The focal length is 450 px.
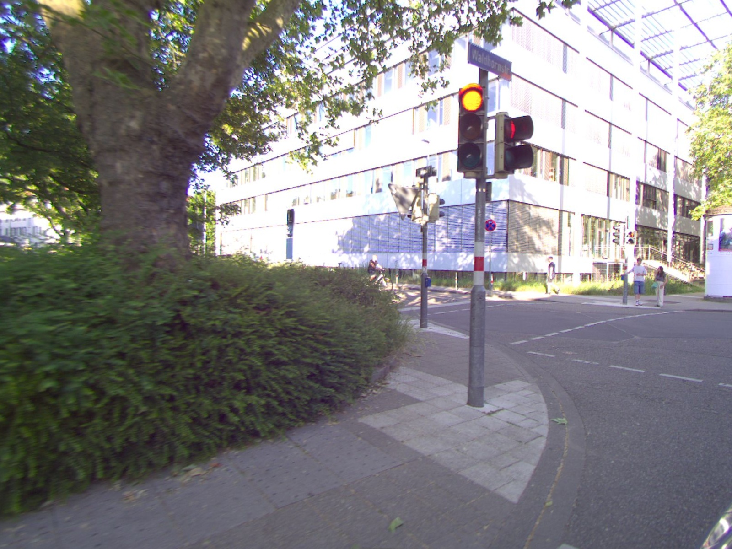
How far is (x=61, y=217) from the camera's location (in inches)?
155

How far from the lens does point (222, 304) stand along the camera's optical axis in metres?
3.50

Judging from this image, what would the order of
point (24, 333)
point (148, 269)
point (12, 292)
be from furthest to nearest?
point (148, 269) > point (12, 292) > point (24, 333)

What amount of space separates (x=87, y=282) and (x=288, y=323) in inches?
54.3

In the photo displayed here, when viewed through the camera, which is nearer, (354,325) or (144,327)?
(144,327)

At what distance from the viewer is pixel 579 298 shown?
19.3m

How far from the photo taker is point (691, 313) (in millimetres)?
13477

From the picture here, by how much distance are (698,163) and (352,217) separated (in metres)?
26.5

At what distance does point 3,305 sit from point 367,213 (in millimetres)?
35783

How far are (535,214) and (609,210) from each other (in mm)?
10573

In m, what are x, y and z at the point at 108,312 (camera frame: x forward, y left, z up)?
(2.94, 1.62, -0.23)

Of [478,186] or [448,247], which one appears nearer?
[478,186]

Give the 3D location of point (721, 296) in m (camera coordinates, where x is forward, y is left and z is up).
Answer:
(19.61, -15.91, -0.96)

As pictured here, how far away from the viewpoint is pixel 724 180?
27.0 metres

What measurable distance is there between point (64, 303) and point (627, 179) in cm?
4288

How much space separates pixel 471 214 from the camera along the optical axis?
96.4 ft

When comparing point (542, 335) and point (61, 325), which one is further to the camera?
point (542, 335)

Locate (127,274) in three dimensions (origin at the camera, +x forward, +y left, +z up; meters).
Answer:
(3.29, 1.68, 0.00)

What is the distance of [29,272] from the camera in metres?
3.05

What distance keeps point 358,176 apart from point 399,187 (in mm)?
30213

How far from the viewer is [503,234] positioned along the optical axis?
2750 cm

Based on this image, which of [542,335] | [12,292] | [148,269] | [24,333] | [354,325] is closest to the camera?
[24,333]

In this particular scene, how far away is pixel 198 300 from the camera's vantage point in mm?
3382
